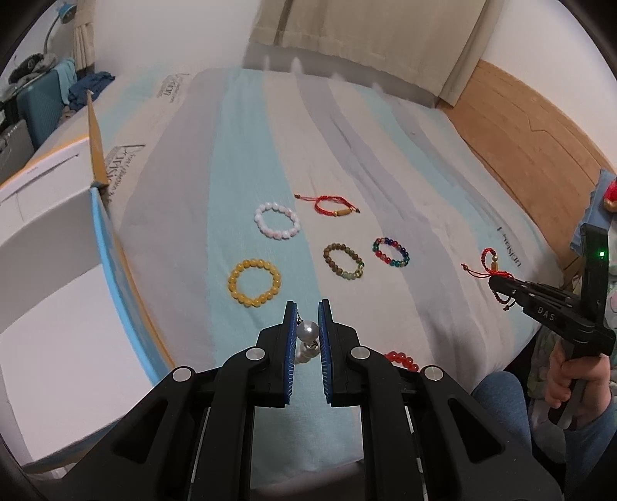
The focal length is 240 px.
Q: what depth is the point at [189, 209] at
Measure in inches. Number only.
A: 13.2
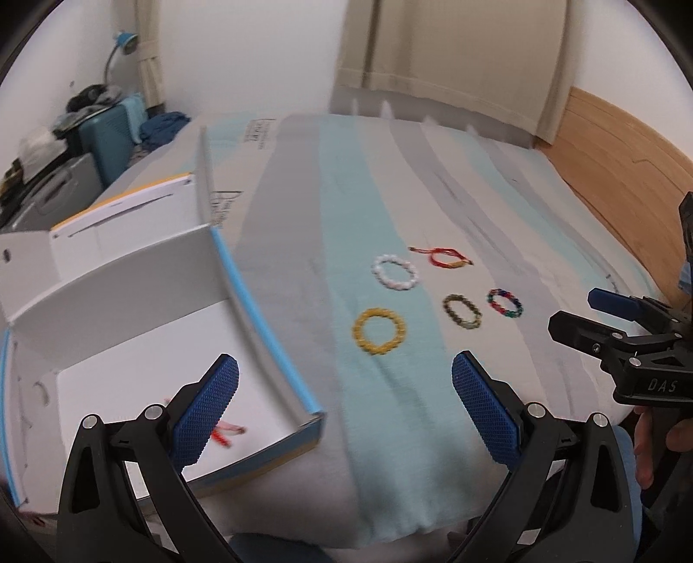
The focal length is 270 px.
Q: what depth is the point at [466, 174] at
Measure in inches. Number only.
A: 31.1
